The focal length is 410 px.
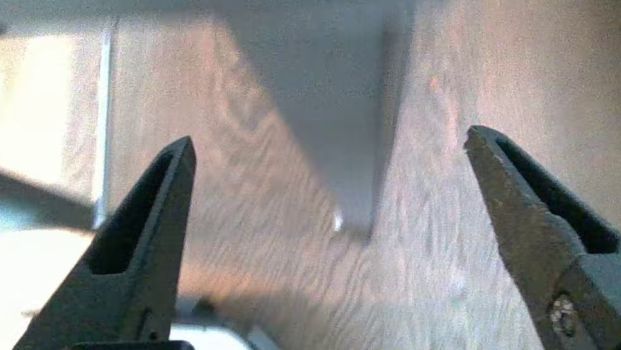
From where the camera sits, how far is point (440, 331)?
1.756 feet

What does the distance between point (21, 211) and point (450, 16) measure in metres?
0.628

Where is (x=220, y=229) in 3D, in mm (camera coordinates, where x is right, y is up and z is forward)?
(-135, -80, 606)

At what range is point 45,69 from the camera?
707mm

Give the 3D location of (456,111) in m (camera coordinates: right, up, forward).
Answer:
(0.215, 0.094, 0.595)

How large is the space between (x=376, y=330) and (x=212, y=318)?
8.97 inches

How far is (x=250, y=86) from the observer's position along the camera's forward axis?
648mm

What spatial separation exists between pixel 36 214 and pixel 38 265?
11.43 inches

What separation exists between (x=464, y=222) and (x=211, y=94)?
1.415 ft

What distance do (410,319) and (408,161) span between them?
0.703ft

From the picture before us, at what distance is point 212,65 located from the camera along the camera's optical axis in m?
0.665

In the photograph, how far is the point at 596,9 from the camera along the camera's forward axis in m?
0.598

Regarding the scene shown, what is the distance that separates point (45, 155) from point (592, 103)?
85.7 cm

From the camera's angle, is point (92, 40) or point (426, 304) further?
point (92, 40)

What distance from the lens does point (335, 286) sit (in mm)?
564

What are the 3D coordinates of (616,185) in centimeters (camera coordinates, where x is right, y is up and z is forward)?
(41.0, -1.3, 54.5)

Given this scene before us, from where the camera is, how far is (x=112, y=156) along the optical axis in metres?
0.654

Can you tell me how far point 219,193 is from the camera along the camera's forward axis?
618mm

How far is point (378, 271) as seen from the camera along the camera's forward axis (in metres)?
0.561
